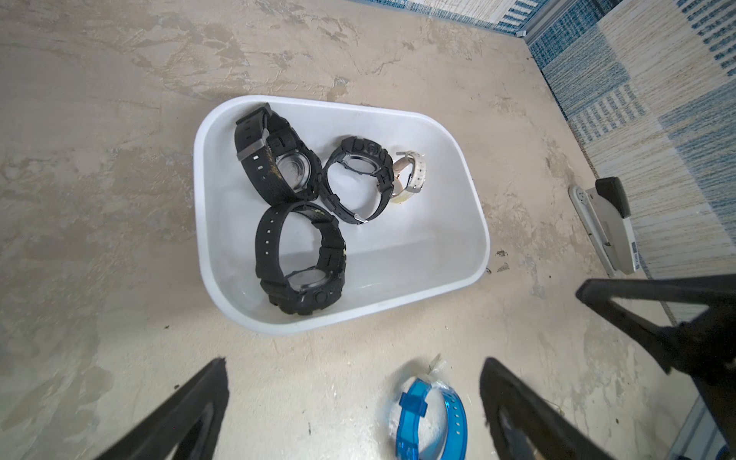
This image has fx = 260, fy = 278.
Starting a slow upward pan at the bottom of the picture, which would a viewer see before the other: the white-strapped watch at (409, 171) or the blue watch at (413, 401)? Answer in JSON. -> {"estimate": "the blue watch"}
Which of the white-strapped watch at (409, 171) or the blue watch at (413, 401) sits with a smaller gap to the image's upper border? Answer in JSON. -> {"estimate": "the white-strapped watch"}
